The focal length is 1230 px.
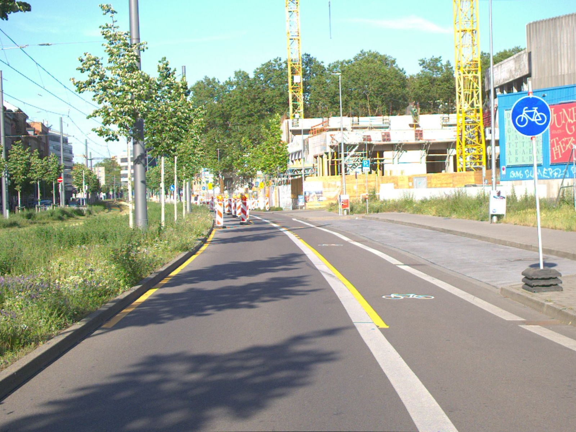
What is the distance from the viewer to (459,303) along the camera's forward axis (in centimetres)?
1748

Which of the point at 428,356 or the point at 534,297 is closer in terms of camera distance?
the point at 428,356

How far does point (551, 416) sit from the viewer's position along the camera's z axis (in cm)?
844

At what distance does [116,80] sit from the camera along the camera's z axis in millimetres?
31324

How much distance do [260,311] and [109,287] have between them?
2364mm

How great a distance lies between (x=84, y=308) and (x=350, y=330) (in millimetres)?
3117

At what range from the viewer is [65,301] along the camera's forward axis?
1385cm

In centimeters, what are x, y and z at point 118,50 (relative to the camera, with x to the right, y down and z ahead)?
(-437, -425, 3192)

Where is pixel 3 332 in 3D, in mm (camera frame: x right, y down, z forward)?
(-2672, 1082, 11609)

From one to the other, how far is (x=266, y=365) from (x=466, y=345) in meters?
2.50

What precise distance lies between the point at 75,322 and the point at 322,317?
128 inches

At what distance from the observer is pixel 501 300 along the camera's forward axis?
1778cm

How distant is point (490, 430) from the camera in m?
7.94

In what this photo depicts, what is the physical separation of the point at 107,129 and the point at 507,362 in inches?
846

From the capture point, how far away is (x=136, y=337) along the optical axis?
13204mm

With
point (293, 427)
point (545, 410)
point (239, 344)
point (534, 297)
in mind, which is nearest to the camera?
point (293, 427)

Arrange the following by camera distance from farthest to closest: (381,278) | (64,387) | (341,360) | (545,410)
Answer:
(381,278) → (341,360) → (64,387) → (545,410)

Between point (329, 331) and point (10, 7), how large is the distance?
16.6 feet

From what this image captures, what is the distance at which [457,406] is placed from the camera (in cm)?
881

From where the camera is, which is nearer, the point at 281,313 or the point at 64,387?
the point at 64,387

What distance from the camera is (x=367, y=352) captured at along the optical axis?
11793mm

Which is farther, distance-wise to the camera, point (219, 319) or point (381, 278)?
point (381, 278)

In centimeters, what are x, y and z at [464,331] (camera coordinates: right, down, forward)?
(195, 127, 1363)
